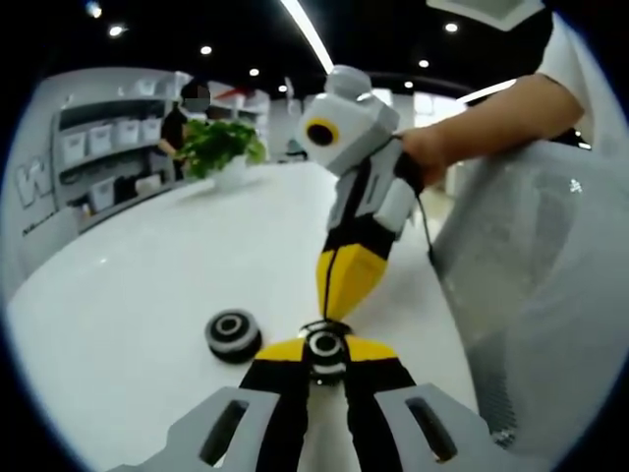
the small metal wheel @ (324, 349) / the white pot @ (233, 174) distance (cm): 77
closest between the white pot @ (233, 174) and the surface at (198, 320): surface at (198, 320)
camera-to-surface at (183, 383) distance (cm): 10
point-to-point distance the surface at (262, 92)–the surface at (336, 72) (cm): 510
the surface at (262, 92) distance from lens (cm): 379
